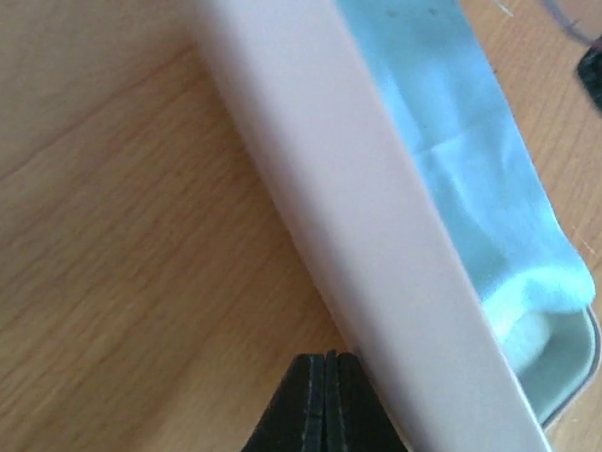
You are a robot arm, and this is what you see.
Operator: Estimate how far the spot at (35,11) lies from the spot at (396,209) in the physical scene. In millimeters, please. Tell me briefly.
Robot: About 106 mm, straight-line.
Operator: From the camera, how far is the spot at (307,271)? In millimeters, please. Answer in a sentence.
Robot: I'd estimate 134 mm.
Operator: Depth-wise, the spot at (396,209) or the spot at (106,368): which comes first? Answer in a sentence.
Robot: Pretty sure it's the spot at (396,209).
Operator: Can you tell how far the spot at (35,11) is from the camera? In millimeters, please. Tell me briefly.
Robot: Looks like 117 mm.
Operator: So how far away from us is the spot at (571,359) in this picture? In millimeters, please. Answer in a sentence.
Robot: It's about 163 mm away.
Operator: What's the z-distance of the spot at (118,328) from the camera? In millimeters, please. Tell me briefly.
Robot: Approximately 113 mm.
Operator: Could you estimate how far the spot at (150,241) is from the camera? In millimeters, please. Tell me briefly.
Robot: Looks like 119 mm.
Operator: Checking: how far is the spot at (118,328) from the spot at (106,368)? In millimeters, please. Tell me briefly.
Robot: About 9 mm, straight-line.
